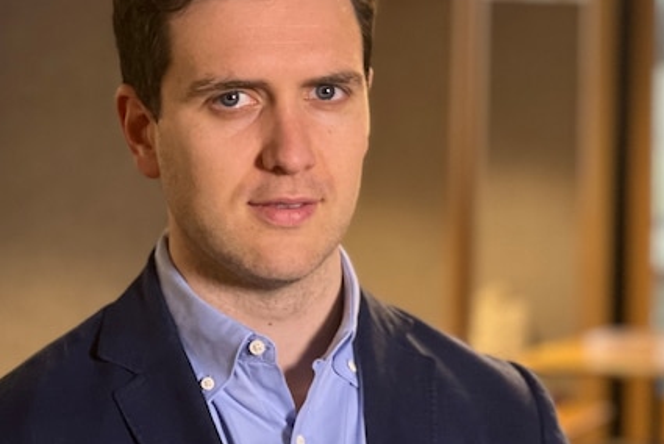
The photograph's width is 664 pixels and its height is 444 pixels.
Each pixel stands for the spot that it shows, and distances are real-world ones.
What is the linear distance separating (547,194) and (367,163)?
3.64 m

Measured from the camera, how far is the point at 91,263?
3.78 meters

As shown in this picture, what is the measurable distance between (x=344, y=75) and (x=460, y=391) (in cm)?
31

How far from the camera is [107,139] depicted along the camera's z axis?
3.71 metres

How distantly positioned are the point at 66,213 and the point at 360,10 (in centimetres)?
219

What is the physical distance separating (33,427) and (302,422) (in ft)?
0.76

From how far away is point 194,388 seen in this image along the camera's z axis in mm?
1571

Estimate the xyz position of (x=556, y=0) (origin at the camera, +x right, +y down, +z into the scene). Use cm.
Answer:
(109, -107, 905)

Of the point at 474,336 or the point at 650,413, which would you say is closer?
the point at 474,336

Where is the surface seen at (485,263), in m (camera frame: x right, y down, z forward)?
(0.65, 0.17, 7.83)

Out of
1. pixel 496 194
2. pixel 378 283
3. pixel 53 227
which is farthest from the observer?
pixel 496 194

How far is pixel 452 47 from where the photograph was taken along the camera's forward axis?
5874mm

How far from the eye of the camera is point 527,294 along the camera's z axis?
840 cm

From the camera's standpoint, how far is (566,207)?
905 centimetres

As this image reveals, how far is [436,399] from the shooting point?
5.47 ft

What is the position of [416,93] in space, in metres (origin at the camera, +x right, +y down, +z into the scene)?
(0.26, -0.39, 5.64)

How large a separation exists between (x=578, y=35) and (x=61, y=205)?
19.4ft

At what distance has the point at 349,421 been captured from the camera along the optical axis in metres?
1.65

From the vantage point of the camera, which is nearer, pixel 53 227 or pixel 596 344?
pixel 53 227

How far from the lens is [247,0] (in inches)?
60.8

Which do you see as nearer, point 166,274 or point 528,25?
point 166,274

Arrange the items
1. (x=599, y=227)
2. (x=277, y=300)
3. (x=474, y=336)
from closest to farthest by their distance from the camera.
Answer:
(x=277, y=300) → (x=474, y=336) → (x=599, y=227)

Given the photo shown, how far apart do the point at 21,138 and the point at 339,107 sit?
2203mm
